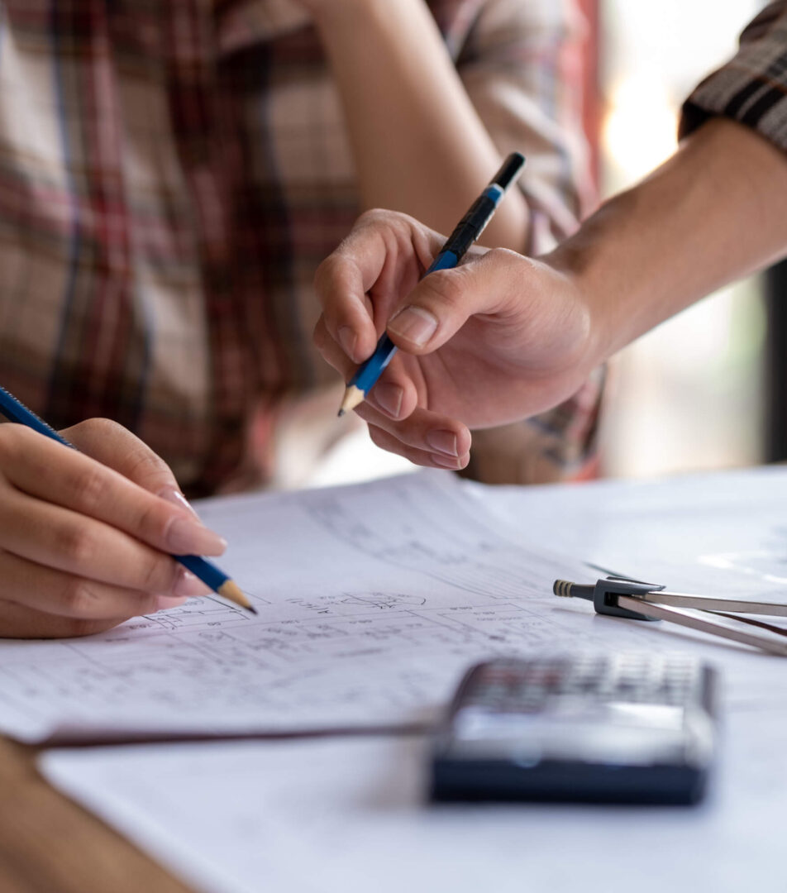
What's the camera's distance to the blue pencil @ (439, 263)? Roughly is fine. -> It's 25 in away.
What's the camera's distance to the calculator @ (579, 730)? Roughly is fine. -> It's 17 in away.
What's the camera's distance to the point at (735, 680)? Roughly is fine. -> It's 20 in away.
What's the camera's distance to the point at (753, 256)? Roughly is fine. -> It's 30 in away.
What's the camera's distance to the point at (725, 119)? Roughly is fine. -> It's 30 in away.
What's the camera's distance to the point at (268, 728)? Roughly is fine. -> It's 18 in away.
